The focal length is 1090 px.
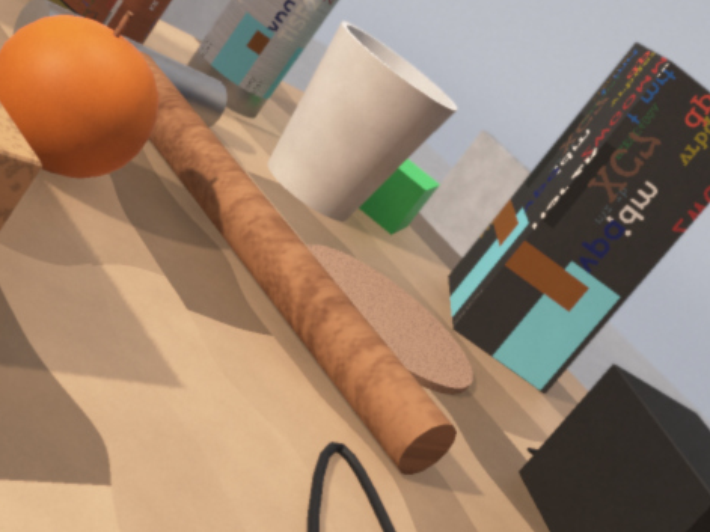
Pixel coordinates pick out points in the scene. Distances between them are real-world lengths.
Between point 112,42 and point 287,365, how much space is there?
131mm

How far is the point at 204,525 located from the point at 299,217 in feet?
0.958

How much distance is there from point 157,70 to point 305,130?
0.094 m

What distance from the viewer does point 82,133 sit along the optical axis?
1.249ft

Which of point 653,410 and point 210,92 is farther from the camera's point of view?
point 210,92

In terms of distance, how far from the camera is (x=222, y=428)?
332 millimetres

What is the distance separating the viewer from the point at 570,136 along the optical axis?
603mm

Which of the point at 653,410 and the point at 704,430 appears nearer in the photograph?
the point at 653,410

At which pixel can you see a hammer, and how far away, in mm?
[285,264], 428 mm

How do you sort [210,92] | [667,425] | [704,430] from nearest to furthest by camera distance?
[667,425] < [704,430] < [210,92]

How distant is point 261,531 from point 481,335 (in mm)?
289

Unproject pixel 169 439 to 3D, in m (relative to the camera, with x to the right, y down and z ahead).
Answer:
(-0.052, 0.049, 0.308)

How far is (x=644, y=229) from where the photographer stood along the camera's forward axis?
0.549 metres

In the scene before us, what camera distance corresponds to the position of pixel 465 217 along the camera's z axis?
111.53 inches

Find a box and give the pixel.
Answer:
(597, 216)

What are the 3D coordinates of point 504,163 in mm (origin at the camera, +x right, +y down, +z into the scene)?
(384, -264, 2791)

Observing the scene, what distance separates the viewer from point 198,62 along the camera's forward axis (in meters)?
0.653

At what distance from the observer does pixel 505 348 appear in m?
0.572

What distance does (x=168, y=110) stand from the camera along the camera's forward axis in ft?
1.619
